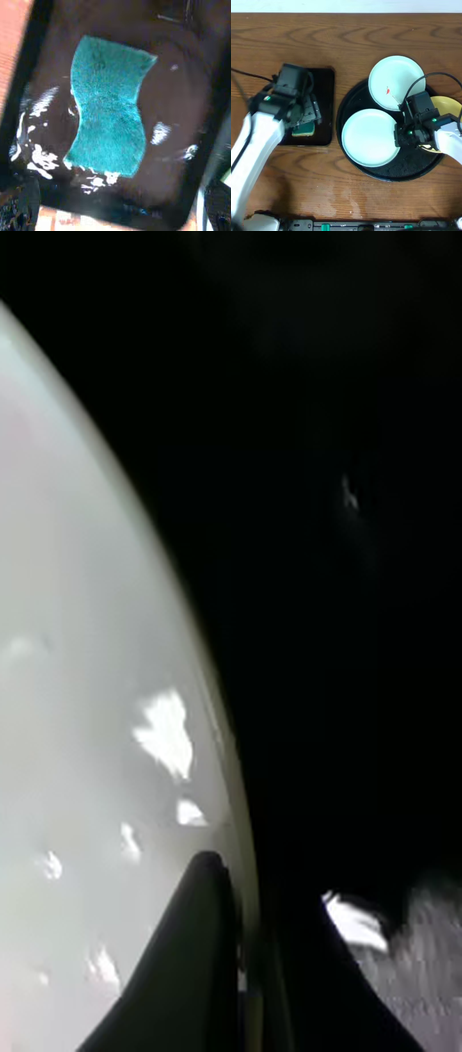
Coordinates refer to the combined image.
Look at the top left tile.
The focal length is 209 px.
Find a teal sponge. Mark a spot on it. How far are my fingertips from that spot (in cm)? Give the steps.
Where the fingertips would meet: at (121, 189), depth ≈ 9.5 cm
Teal sponge: at (109, 106), depth ≈ 21.0 cm
Ahead = object depth − fingertip depth = 21.0 − 9.5 = 11.5 cm
Right of the fingertips ≈ -1.3 cm
Down from the fingertips ≈ -4.4 cm
Total distance = √(ahead² + right² + down²) = √(11.5² + (-1.3)² + (-4.4)²) = 12.4 cm
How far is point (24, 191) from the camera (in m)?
0.083
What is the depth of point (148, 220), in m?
0.216
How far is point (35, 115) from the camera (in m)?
0.207
